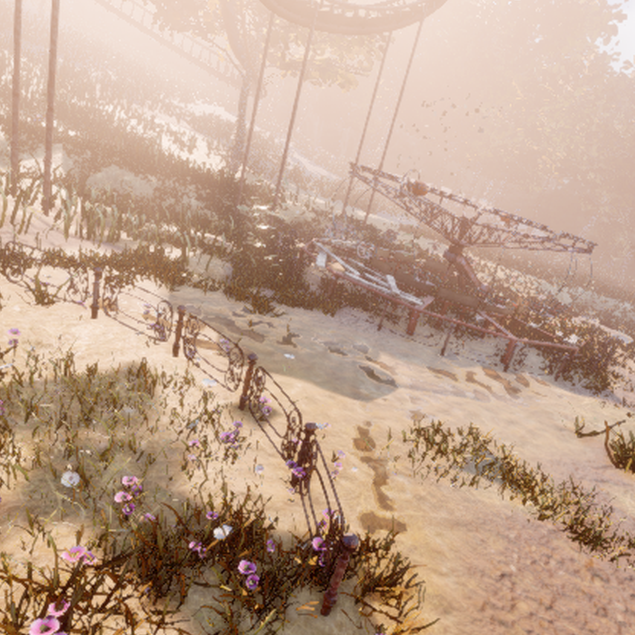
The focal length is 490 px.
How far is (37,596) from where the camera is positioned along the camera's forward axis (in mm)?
4193

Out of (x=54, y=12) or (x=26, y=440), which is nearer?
(x=26, y=440)

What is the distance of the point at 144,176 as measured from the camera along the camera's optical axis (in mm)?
24716

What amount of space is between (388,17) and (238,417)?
24.1 metres

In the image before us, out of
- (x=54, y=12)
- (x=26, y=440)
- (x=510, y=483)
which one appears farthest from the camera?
(x=54, y=12)

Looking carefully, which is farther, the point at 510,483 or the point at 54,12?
the point at 54,12

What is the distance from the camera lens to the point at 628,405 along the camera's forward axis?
1299 cm

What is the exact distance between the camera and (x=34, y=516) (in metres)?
5.34

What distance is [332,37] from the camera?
34.7m

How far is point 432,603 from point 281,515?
2.02m

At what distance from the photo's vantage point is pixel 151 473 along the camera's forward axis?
620cm

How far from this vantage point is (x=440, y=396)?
10760mm

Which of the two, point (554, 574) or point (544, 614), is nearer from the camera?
point (544, 614)

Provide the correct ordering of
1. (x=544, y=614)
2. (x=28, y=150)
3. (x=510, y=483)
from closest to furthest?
(x=544, y=614) → (x=510, y=483) → (x=28, y=150)

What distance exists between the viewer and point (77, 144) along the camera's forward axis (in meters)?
24.3

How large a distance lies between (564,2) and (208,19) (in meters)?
61.9

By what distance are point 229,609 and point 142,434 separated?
328 centimetres

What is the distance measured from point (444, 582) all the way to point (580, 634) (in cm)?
164

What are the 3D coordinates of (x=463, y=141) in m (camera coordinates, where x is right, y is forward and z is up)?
(21.98, 73.84, 25.69)

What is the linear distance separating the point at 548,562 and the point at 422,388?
527 centimetres

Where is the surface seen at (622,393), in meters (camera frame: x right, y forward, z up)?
(9.69, 14.25, -2.40)

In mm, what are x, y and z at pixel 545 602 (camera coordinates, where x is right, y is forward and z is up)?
(2768, 5271, -3466)

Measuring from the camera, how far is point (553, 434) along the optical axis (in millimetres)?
10163
